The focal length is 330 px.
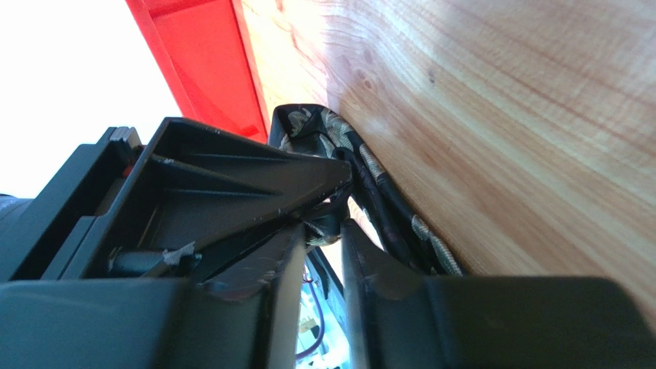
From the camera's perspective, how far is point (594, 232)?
0.067 meters

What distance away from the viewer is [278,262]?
9.1 cm

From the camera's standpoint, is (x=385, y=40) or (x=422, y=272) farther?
(x=422, y=272)

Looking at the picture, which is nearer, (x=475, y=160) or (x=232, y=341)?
(x=232, y=341)

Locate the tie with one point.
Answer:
(389, 207)

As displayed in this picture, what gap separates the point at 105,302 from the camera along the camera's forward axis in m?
0.033

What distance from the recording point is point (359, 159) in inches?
6.07

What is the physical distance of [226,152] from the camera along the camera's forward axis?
0.144 m

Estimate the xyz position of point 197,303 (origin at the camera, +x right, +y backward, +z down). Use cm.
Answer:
(-1.6, -4.1, 1.5)

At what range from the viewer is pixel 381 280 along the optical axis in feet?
0.249

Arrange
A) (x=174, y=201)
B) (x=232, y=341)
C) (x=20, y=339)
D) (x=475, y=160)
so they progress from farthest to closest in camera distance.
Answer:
(x=174, y=201), (x=475, y=160), (x=232, y=341), (x=20, y=339)

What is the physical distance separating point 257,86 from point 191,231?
9.81 inches

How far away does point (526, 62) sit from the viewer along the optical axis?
65 mm

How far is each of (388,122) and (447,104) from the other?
35mm

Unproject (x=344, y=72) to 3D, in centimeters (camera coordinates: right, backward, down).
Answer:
(0.9, -14.2, -4.8)

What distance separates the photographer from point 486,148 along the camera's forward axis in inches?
3.33

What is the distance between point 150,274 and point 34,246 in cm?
3.4

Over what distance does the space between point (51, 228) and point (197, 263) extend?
0.140 feet
